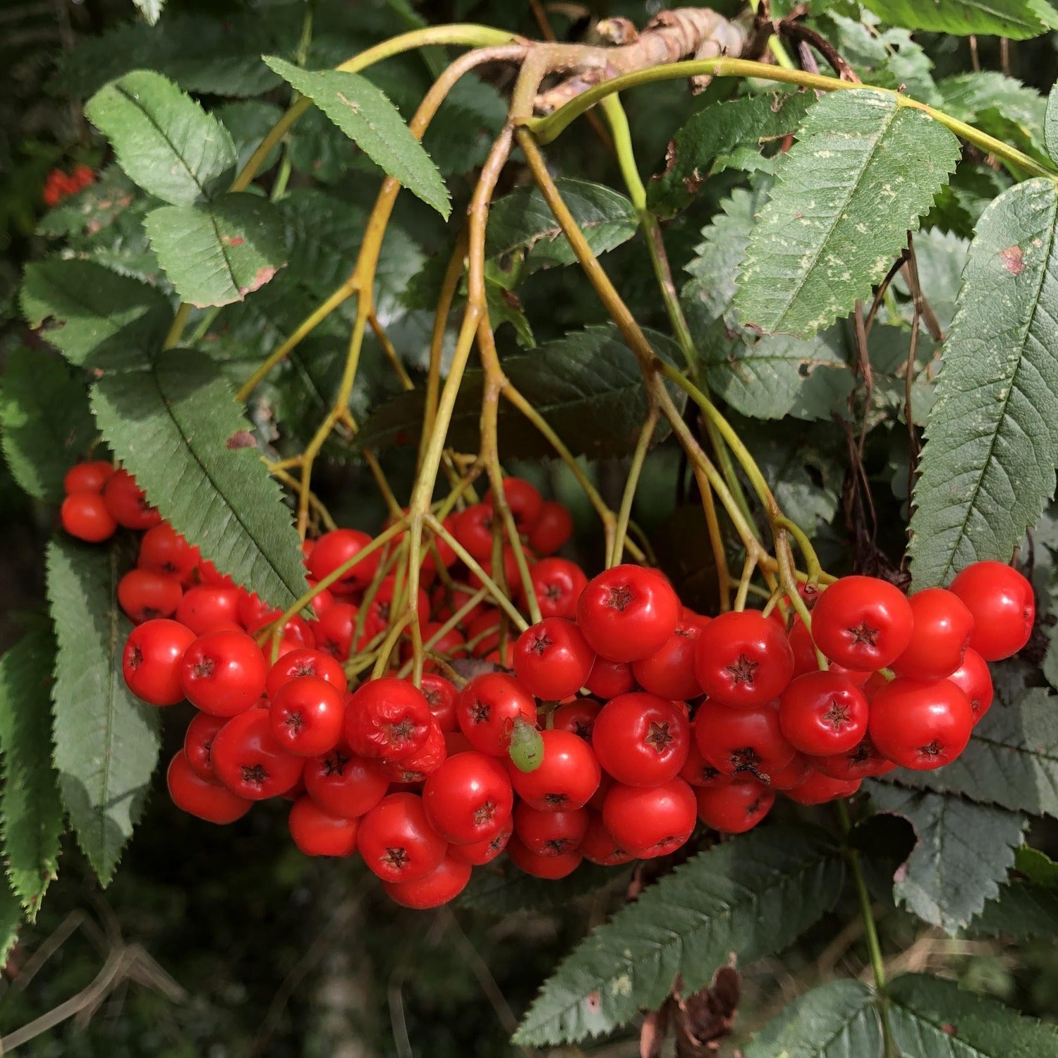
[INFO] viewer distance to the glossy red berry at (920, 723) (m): 0.11
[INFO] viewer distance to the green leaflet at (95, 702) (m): 0.14
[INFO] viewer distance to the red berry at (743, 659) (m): 0.11
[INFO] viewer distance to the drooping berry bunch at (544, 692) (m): 0.11
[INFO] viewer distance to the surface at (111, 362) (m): 0.14
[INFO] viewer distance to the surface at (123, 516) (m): 0.14
